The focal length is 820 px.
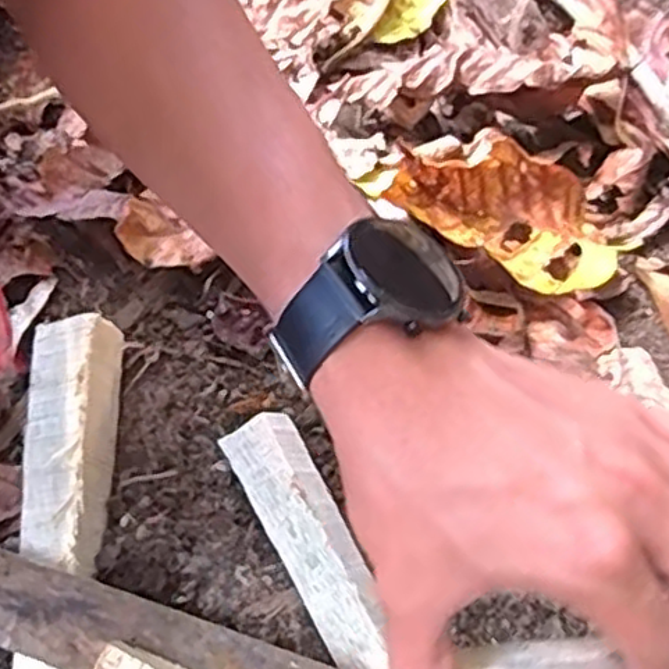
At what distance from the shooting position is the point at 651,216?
569 mm

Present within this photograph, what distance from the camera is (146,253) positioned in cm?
48.6

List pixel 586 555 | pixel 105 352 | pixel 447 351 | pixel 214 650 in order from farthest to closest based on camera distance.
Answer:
pixel 105 352
pixel 214 650
pixel 447 351
pixel 586 555

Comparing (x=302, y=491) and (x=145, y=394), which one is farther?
(x=145, y=394)

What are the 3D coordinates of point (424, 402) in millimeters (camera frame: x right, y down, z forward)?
(27, 21, 248)

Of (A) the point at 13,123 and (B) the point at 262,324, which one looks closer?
(B) the point at 262,324

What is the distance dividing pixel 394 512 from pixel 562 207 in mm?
353

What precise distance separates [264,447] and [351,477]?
0.179 m

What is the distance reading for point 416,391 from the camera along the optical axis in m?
0.250

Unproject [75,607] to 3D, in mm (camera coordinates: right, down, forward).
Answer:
(-116, 123, 354)

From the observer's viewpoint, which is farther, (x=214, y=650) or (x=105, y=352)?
(x=105, y=352)

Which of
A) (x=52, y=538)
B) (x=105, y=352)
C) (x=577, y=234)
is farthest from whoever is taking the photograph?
(x=577, y=234)

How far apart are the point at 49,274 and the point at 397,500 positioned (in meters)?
0.317

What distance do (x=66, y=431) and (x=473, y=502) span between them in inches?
9.93

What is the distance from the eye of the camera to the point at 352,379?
10.00 inches

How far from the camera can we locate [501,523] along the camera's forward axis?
23.4 centimetres

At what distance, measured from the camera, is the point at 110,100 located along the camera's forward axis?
309 millimetres

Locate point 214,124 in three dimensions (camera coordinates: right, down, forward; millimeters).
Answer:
(-41, -72, 288)

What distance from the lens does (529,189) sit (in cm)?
54.2

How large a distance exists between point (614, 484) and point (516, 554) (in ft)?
0.109

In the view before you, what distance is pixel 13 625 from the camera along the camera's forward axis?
1.138ft

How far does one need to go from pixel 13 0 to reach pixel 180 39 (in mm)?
90

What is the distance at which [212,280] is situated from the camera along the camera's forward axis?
0.496m
